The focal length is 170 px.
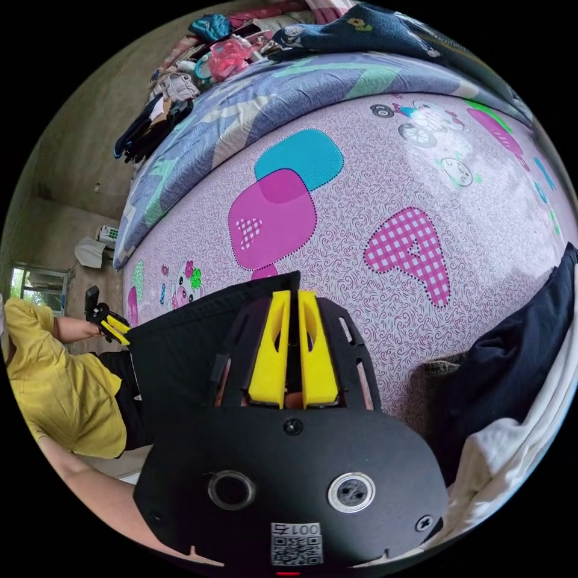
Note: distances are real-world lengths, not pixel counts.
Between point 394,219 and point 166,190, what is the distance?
17.81 inches

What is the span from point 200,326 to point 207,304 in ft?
0.133

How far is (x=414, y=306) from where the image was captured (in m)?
0.139

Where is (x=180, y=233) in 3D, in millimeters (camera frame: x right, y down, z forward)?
(-242, -133, 313)

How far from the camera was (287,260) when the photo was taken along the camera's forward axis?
0.655 feet

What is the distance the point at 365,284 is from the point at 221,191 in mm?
292

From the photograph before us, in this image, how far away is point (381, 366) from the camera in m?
0.147

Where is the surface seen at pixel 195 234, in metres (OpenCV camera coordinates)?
(-0.184, -0.116, 0.286)

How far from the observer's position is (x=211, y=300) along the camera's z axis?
24.2 cm

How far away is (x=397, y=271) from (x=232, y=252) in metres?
0.215

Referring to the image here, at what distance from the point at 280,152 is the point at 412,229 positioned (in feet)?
0.762

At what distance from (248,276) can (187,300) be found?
0.484 ft

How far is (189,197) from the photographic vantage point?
31.7 cm

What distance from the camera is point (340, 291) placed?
0.563 ft

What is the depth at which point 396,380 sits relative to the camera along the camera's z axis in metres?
0.139

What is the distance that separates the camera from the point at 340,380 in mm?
63

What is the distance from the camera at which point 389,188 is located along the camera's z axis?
153mm

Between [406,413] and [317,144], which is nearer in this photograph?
[406,413]

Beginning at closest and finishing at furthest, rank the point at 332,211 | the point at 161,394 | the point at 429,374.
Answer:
the point at 429,374 < the point at 332,211 < the point at 161,394

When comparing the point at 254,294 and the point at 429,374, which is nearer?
the point at 429,374

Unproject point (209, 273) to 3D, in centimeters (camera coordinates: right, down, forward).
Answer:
(-13.2, -3.5, 25.6)

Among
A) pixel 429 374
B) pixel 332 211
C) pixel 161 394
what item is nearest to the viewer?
pixel 429 374
